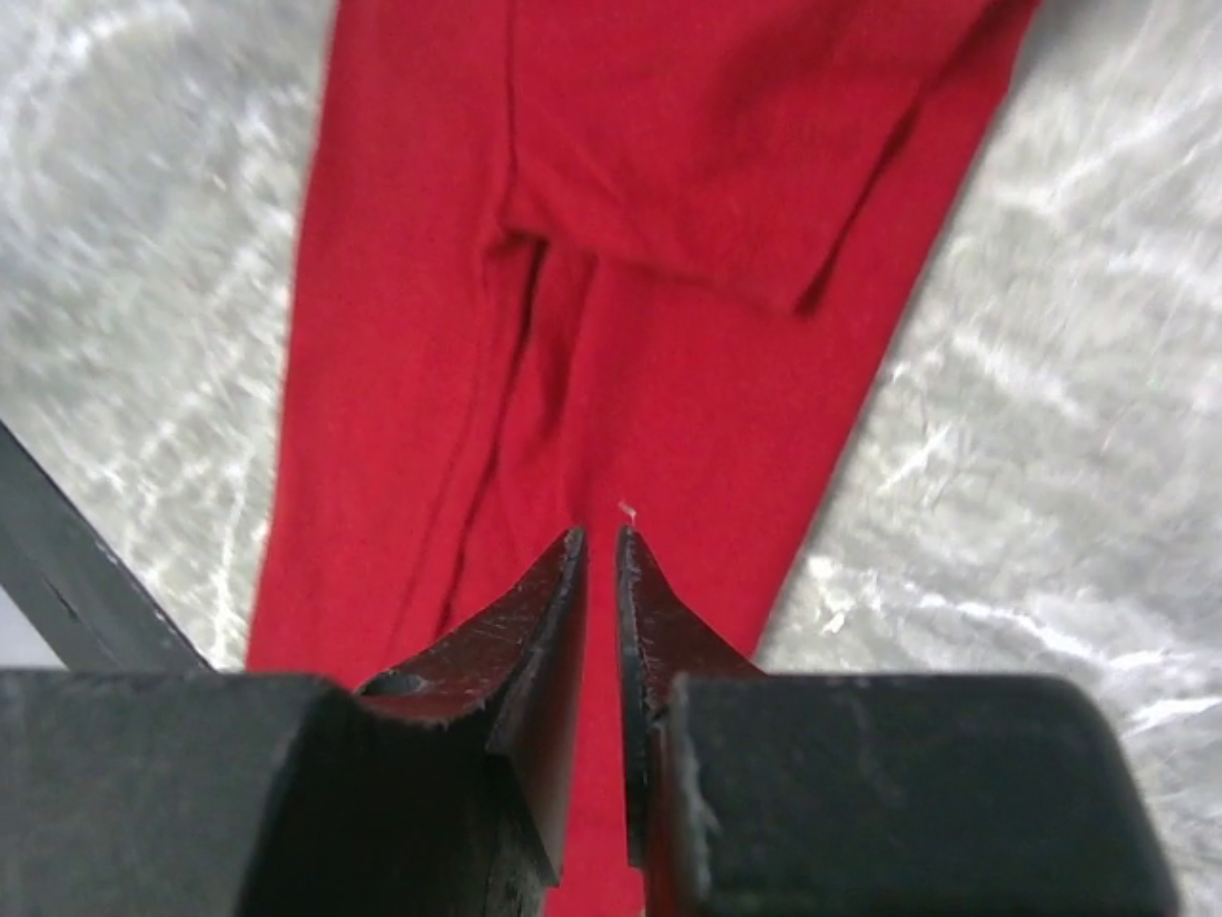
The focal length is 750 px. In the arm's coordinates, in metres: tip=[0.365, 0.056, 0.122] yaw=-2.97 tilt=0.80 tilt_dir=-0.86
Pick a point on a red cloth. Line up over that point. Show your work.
Red cloth: pixel (617, 239)
Going straight down, the gripper lands at: (767, 452)
Gap right in the image ≈ -0.051 m
Gap up in the image ≈ 0.067 m
Image right, in the arm's axes = (cos(yaw), sin(yaw)) = (cos(-2.97), sin(-2.97)) = (-0.985, -0.171)
Image up, in the arm's axes = (-sin(yaw), cos(yaw)) = (0.171, -0.985)
Move = gap right * image right + gap up * image up = -0.051 * (-0.985, -0.171) + 0.067 * (0.171, -0.985) = (0.062, -0.057) m
Target = tip + move = (0.365, 0.056) + (0.062, -0.057) = (0.427, -0.001) m
Distance to move = sqrt(0.062^2 + (-0.057)^2) = 0.084 m
Lined up before the move (within 0.02 m)? 0.084 >= 0.02, so no
